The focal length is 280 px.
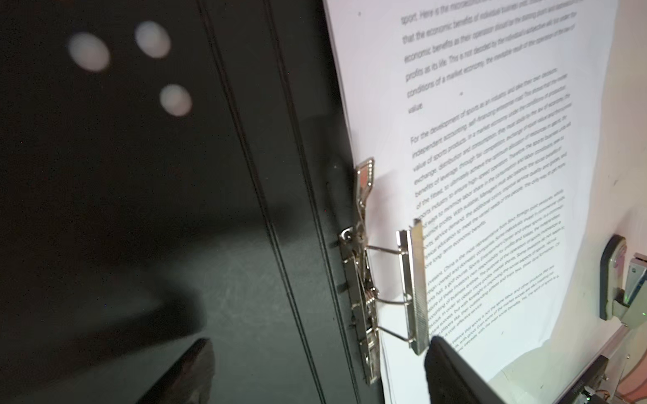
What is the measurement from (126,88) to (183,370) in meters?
0.07

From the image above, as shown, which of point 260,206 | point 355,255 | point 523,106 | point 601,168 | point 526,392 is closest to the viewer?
point 260,206

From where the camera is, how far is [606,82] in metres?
0.22

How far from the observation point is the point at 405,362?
0.582 feet

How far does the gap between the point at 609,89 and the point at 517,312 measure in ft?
0.61

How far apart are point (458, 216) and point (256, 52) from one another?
0.14 metres

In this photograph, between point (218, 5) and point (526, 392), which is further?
point (526, 392)

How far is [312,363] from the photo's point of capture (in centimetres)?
13.6

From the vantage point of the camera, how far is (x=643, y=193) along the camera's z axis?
361mm

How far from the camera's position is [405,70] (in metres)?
0.12

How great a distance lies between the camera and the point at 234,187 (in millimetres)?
94

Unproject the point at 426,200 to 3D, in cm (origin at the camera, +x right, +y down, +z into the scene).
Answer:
(5.3, -0.1, 14.6)

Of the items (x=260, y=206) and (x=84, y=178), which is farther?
(x=260, y=206)

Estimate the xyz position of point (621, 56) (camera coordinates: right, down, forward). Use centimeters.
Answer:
(23.7, -10.8, 22.8)

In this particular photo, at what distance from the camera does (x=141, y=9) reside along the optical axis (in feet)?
0.23

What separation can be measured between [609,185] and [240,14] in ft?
1.25

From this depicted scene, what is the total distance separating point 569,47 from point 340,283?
0.20 meters

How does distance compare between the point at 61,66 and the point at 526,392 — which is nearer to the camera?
the point at 61,66

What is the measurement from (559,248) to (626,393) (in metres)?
0.73

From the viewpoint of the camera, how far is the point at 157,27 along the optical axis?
2.83 inches

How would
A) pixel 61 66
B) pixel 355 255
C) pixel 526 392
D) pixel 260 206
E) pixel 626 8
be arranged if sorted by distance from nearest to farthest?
pixel 61 66 < pixel 260 206 < pixel 355 255 < pixel 626 8 < pixel 526 392

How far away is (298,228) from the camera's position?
111 mm

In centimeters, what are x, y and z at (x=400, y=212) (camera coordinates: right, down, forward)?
(3.8, 0.5, 13.8)
